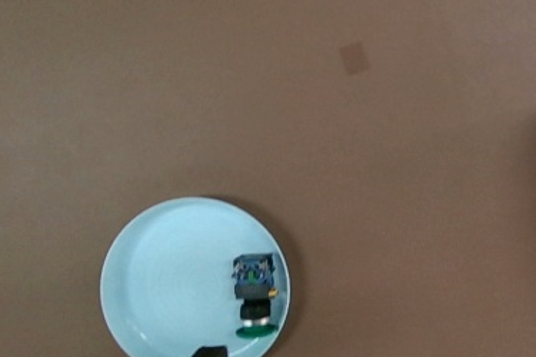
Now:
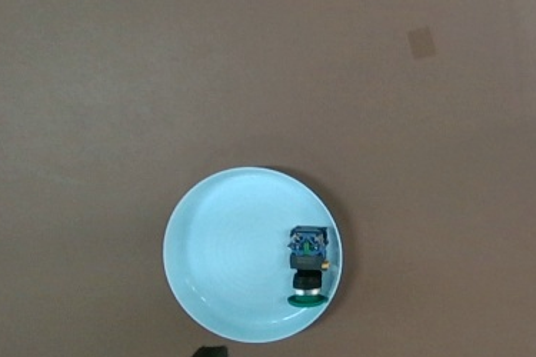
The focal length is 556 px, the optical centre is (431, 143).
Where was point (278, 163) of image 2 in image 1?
[217, 191]
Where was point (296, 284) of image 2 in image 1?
[244, 315]
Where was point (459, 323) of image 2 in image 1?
[416, 340]
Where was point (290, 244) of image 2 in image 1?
[234, 274]
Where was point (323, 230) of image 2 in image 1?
[268, 256]
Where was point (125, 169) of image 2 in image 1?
[54, 211]
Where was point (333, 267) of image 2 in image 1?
[281, 294]
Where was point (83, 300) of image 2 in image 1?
[17, 355]
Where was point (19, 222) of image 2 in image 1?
out of view
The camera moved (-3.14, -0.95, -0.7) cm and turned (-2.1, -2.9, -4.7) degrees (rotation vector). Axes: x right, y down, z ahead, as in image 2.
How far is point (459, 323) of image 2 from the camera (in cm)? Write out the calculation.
Same point in image 1: (416, 340)
Lens distortion: small
Without the rotation = (416, 340) rotated by (2.1, 2.9, 4.7) degrees = (429, 317)
Parallax in x = 429 - 459 = -30 px
Pixels from centre = 429 - 431 = -2 px
Depth = (focal length * move right - pixels from centre * move ahead) / parallax = (556 * (-3.14) - (-2) * (-0.7)) / (-30) = (-1745.84 - 1.4) / (-30) = -1747.24 / (-30) = 58.2 cm
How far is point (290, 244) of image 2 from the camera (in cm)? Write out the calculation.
Same point in image 1: (234, 274)
Lens distortion: small
Without the rotation = (234, 274) rotated by (2.1, 2.9, 4.7) degrees = (257, 236)
Parallax in x = 257 - 290 = -33 px
Pixels from centre = 257 - 431 = -174 px
Depth = (focal length * move right - pixels from centre * move ahead) / parallax = (556 * (-3.14) - (-174) * (-0.7)) / (-33) = (-1745.84 - 121.8) / (-33) = -1867.64 / (-33) = 56.6 cm
